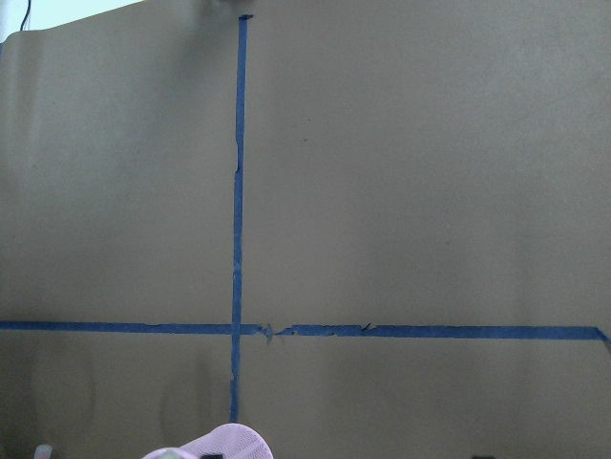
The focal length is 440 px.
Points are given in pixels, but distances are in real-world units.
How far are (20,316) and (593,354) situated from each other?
0.596 meters

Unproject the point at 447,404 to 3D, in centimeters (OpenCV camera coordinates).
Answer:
(11.4, 14.2, 35.7)

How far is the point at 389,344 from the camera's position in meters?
0.380

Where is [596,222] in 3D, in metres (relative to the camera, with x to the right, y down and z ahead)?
(0.226, -0.004, 0.344)

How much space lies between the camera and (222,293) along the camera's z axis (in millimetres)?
444

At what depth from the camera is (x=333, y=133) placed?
1.423 feet

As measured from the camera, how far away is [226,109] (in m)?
0.482

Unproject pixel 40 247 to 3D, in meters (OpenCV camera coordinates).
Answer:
(-0.326, 0.024, 0.541)

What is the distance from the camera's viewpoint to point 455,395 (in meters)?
0.356

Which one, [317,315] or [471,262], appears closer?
[471,262]

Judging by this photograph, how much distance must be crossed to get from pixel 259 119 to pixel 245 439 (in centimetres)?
31.0

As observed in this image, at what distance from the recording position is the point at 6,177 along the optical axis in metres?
0.585

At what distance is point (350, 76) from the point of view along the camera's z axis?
43.8 centimetres

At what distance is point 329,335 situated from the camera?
0.399 metres

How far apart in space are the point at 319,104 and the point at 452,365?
0.272 metres

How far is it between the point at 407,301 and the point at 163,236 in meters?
0.268

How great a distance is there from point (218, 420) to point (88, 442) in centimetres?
16.0

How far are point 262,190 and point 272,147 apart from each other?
0.046 metres

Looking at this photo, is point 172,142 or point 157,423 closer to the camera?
point 157,423

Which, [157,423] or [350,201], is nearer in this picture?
[350,201]

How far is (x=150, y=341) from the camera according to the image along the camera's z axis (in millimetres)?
463

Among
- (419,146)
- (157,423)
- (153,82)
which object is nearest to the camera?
(419,146)

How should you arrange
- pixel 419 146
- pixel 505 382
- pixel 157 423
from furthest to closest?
pixel 157 423, pixel 419 146, pixel 505 382
